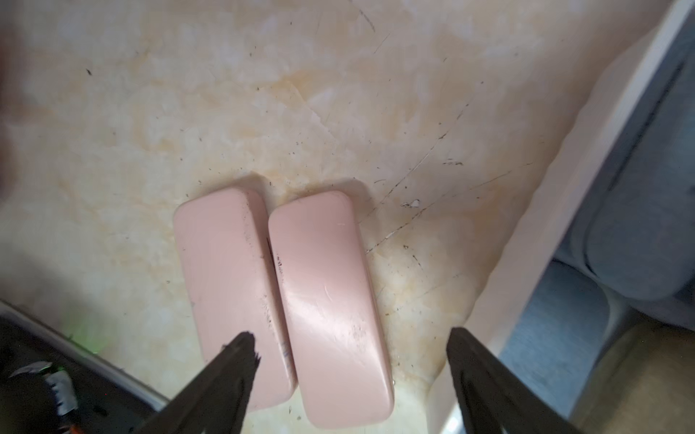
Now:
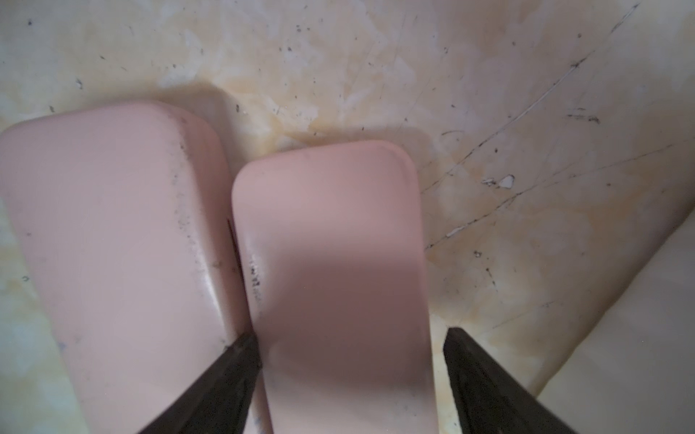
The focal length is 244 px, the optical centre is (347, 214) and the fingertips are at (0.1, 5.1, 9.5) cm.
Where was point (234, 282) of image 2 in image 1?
[270, 265]
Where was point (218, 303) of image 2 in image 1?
[263, 276]
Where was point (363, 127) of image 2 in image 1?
[332, 184]
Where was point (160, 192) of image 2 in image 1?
[238, 225]
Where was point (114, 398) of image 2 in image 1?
[215, 333]
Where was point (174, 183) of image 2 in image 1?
[244, 220]
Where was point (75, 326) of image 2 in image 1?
[201, 292]
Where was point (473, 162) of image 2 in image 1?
[394, 195]
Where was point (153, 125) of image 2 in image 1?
[234, 197]
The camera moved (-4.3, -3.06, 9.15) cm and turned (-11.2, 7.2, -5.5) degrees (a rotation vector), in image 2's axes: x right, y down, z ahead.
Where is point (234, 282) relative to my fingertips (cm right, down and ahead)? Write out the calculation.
Same point in image 1: (270, 265)
Lens distortion: small
Without the rotation = (270, 265) rotated by (11.2, -7.2, 5.5) degrees = (234, 209)
Disparity in y = 209 - 282 = -73 px
Pixels from centre = 209 - 214 = -5 px
Depth = (focal length * move down - pixels from centre * move ahead) / disparity = (244 * (-3.06) - (-5) * 9.15) / (-73) = (-746.64 - (-45.75)) / (-73) = -700.89 / (-73) = 9.6 cm
Right of the camera ≈ -4.5 cm
Down from the camera ≈ 2.5 cm
From the fingertips = (right, down, depth) - fingertips = (-4.5, 2.5, 9.6) - (0.1, 5.1, 9.5) = (-4.6, -2.6, 0.1) cm
Between the fingers? no
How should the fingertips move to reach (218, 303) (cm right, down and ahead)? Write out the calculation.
Same point in image 1: (263, 276)
Lens distortion: small
Without the rotation = (263, 276) rotated by (11.2, -7.2, 5.5) degrees = (226, 219)
Disparity in y = 219 - 303 = -84 px
Pixels from centre = 219 - 214 = 5 px
Depth = (focal length * move down - pixels from centre * move ahead) / disparity = (244 * (-3.06) - 5 * 9.15) / (-84) = (-746.64 - 45.75) / (-84) = -792.39 / (-84) = 9.4 cm
Right of the camera ≈ -5.0 cm
Down from the camera ≈ 3.2 cm
From the fingertips = (right, down, depth) - fingertips = (-5.0, 3.2, 9.4) - (0.1, 5.1, 9.5) = (-5.1, -1.9, -0.1) cm
Between the fingers? no
